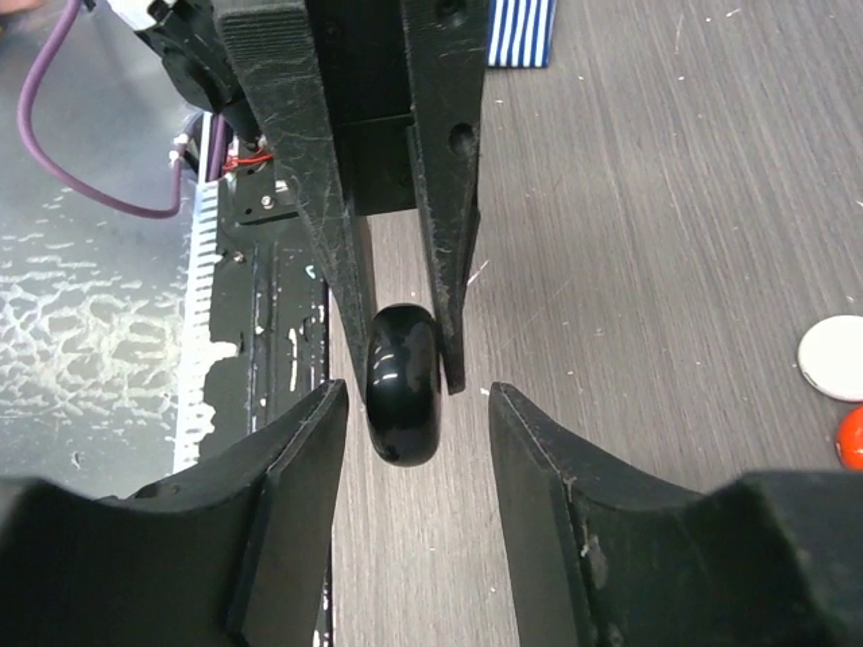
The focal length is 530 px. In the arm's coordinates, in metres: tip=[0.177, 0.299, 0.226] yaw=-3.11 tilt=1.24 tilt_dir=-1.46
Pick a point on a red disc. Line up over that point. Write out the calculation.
Red disc: at (850, 438)
Spot straight below the gripper: (416, 392)
Gap right in the image: about 0.194 m
Gap up in the image: about 0.009 m, after correcting for the viewing angle (in raw pixels, the point is below the landing spot)
Image right, in the arm's axes = (cos(yaw), sin(yaw)) = (cos(-3.11), sin(-3.11)) = (-1.000, -0.032)
Image up, in the arm's axes = (-sin(yaw), cos(yaw)) = (0.032, -1.000)
Move = gap right * image right + gap up * image up = 0.194 * (-1.000, -0.032) + 0.009 * (0.032, -1.000) = (-0.194, -0.015) m
Target = tip + move = (0.177, 0.299) + (-0.194, -0.015) = (-0.017, 0.284) m
Length of the move = sqrt((-0.194)^2 + (-0.015)^2) = 0.195 m
Already lined up (within 0.02 m)? 0.195 >= 0.02, so no
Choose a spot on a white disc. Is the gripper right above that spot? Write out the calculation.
White disc: at (831, 347)
Spot straight below the gripper: (416, 392)
Gap right in the image: about 0.197 m
Gap up in the image: about 0.060 m
Image right, in the arm's axes = (cos(yaw), sin(yaw)) = (cos(-3.11), sin(-3.11)) = (-1.000, -0.032)
Image up, in the arm's axes = (-sin(yaw), cos(yaw)) = (0.032, -1.000)
Move = gap right * image right + gap up * image up = 0.197 * (-1.000, -0.032) + 0.060 * (0.032, -1.000) = (-0.195, -0.066) m
Target = tip + move = (0.177, 0.299) + (-0.195, -0.066) = (-0.018, 0.233) m
Length of the move = sqrt((-0.195)^2 + (-0.066)^2) = 0.206 m
Lined up (within 0.02 m)? 0.206 >= 0.02, so no
